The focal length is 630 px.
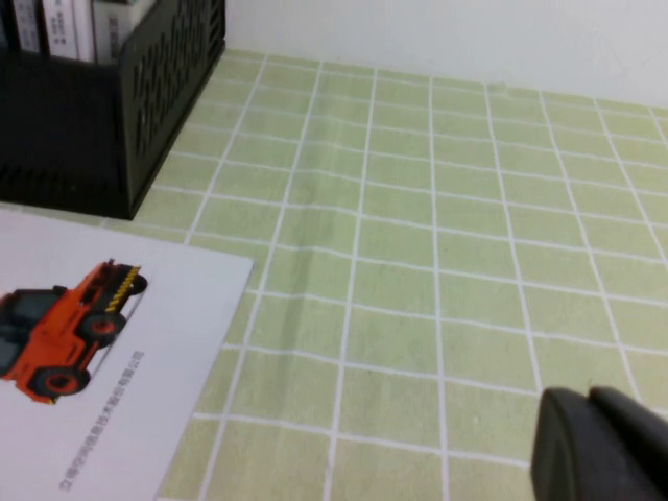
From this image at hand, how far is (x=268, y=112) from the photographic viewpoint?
0.482 meters

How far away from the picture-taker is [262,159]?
434 millimetres

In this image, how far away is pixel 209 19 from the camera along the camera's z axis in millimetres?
481

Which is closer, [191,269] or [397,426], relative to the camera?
[397,426]

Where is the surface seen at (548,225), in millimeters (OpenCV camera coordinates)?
(146, -21, 416)

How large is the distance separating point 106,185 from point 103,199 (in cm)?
1.1

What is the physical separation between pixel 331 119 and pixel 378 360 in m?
0.234

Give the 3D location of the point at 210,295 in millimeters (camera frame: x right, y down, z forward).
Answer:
(-60, 20, 329)

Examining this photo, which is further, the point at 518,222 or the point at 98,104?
the point at 518,222

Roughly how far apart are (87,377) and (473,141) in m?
0.332

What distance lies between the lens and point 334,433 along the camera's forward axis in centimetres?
27.8

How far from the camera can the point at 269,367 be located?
0.301 meters

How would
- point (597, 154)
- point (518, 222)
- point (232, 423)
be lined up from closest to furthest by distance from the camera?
point (232, 423) < point (518, 222) < point (597, 154)

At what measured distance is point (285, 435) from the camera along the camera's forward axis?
27.5 cm

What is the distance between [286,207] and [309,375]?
5.18 inches

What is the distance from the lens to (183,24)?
0.411m

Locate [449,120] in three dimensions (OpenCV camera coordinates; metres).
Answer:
(0.099, -0.110, 0.505)

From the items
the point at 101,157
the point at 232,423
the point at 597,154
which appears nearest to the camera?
the point at 232,423

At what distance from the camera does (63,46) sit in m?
0.313

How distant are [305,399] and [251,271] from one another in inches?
3.44

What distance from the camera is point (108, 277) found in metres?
0.329

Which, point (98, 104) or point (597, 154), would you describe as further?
point (597, 154)

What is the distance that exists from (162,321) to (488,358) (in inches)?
6.52
